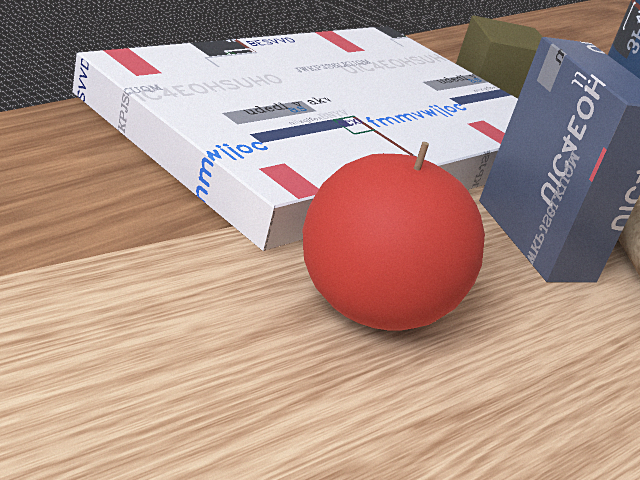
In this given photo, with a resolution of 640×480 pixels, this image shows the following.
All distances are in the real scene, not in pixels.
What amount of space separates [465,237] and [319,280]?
0.053 metres

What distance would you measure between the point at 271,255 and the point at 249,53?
0.160m

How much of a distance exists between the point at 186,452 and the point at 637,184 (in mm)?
223

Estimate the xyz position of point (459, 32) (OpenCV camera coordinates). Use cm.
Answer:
(10.6, -15.7, 68.5)

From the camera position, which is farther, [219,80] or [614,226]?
[219,80]

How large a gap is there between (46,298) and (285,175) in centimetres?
11.4

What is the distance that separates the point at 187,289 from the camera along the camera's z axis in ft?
1.077

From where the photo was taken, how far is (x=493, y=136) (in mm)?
464

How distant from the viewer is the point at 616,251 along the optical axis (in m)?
0.436

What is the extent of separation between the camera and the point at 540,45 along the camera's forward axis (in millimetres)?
402

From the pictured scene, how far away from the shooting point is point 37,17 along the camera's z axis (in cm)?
211.3

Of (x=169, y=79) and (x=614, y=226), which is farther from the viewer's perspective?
(x=169, y=79)

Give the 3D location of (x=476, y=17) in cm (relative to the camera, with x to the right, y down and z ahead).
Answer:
(9.8, -13.9, 56.6)

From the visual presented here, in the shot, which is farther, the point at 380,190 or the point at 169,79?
the point at 169,79

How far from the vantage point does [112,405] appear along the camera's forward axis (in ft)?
0.888

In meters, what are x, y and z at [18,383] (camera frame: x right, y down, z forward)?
(-0.090, 0.043, 0.269)

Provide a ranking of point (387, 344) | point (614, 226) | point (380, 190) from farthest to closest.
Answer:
point (614, 226) > point (387, 344) > point (380, 190)

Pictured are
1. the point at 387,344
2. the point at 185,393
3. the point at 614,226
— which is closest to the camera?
the point at 185,393

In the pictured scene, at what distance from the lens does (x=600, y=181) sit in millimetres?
369

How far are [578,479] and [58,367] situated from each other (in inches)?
6.67

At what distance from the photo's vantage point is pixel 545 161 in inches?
15.61

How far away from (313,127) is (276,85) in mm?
44

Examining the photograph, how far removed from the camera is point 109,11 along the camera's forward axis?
2.256 meters
